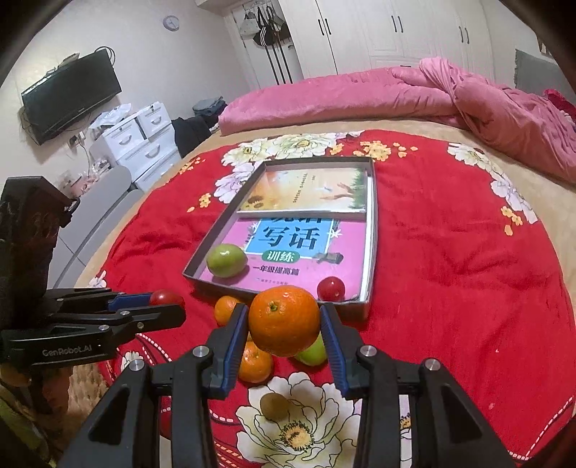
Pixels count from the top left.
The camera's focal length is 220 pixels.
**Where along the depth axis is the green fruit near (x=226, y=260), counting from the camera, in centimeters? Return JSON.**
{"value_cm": 26.1}

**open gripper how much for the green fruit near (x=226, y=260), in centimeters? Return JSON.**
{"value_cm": 5.3}

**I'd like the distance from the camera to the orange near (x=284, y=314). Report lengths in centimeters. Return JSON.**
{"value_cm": 10.4}

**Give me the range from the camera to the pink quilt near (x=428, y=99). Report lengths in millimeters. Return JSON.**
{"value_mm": 484}

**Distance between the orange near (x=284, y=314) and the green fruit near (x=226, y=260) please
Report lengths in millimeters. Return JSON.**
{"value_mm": 174}

